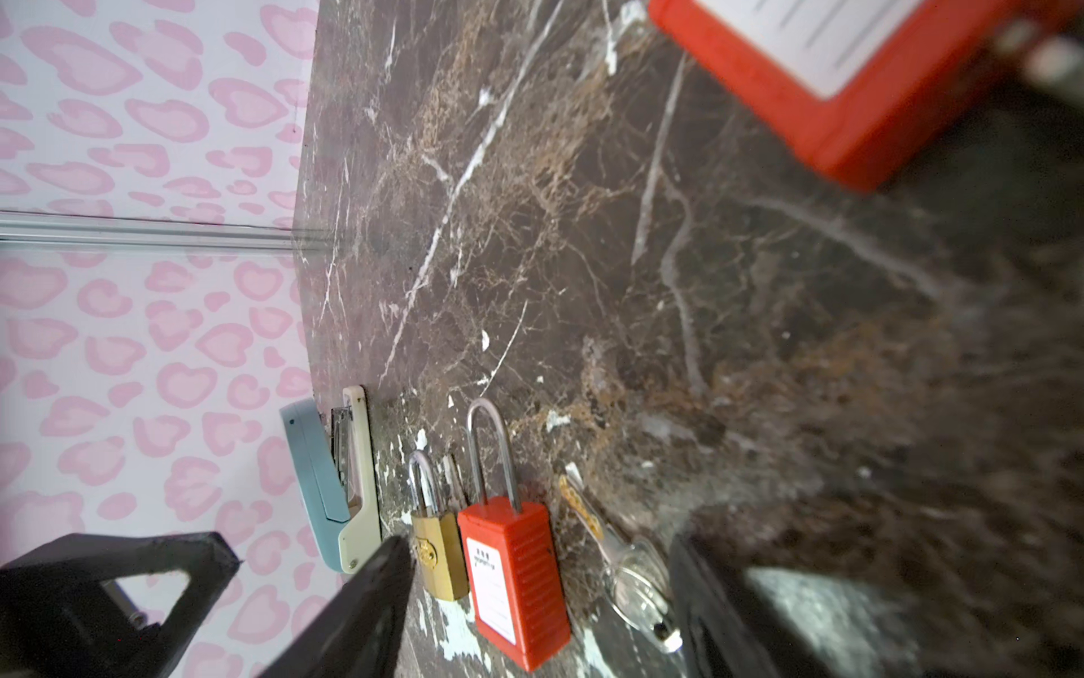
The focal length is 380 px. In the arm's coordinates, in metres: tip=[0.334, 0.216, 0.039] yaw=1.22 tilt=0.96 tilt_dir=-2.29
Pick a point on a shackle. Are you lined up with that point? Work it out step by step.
Shackle: at (483, 403)
Where the gripper would land if it went straight down: (619, 510)
Error right in the image ≈ -0.062 m
Error up in the image ≈ 0.017 m
Image right, in the arm's axes = (cos(yaw), sin(yaw)) = (cos(1.22), sin(1.22)) = (0.344, 0.939)
Image up, in the arm's axes = (-sin(yaw), cos(yaw)) = (-0.939, 0.344)
Move = error right × image right + error up × image up = -0.062 × (0.344, 0.939) + 0.017 × (-0.939, 0.344) = (-0.037, -0.052) m
Goal = tip + move = (0.334, 0.216) + (-0.037, -0.052) = (0.297, 0.164) m
Distance to move = √((-0.037)² + (-0.052)²) = 0.064 m
Lined up (within 0.02 m)? 0.064 ≥ 0.02, so no
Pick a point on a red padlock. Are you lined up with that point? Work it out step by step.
Red padlock: at (506, 535)
Where the gripper would land if it went straight down: (619, 510)
Error right in the image ≈ -0.032 m
Error up in the image ≈ -0.017 m
Image right, in the arm's axes = (cos(yaw), sin(yaw)) = (cos(1.22), sin(1.22)) = (0.344, 0.939)
Image up, in the arm's axes = (-sin(yaw), cos(yaw)) = (-0.939, 0.344)
Move = error right × image right + error up × image up = -0.032 × (0.344, 0.939) + (-0.017) × (-0.939, 0.344) = (0.005, -0.036) m
Goal = tip + move = (0.334, 0.216) + (0.005, -0.036) = (0.339, 0.180) m
Distance to move = √(0.005² + (-0.036)²) = 0.036 m
Lined up (within 0.02 m)? 0.036 ≥ 0.02, so no
